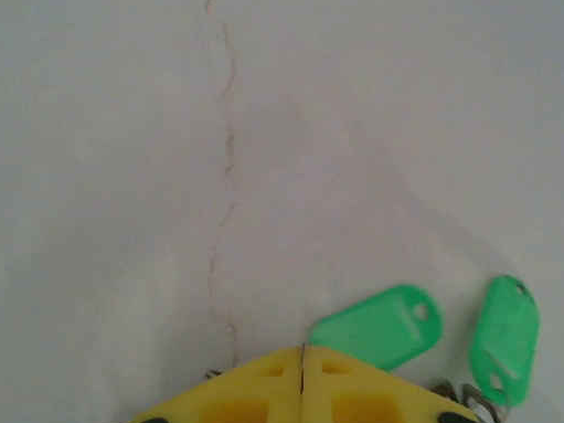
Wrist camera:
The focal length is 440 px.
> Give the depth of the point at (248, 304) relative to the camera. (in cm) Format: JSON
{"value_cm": 14}
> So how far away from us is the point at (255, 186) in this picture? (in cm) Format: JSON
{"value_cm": 15}
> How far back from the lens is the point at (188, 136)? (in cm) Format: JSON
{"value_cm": 15}
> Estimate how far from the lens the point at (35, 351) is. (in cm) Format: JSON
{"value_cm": 12}
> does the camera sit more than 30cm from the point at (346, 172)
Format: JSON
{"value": false}
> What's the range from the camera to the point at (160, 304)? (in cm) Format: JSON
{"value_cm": 13}
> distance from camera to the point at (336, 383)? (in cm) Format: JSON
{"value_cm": 7}
